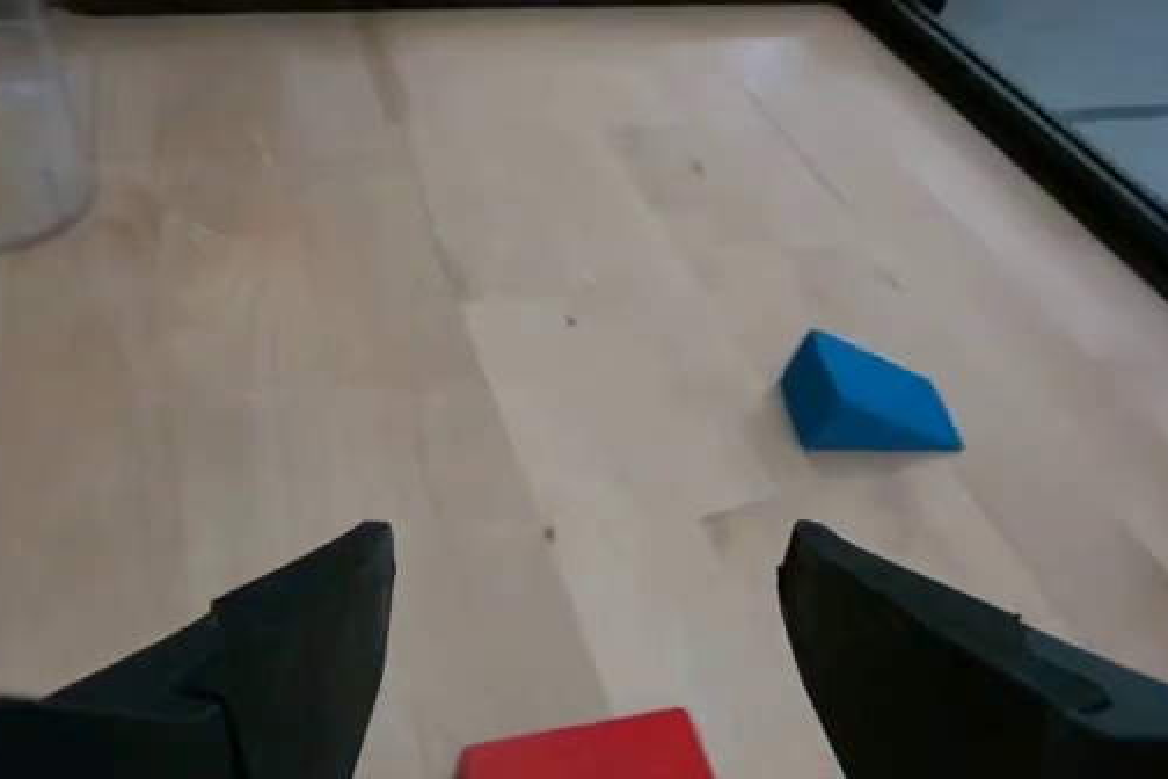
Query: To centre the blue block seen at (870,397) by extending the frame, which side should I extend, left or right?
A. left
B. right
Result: B.
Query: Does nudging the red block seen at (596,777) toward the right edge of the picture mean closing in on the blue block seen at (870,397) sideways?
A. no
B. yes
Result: B.
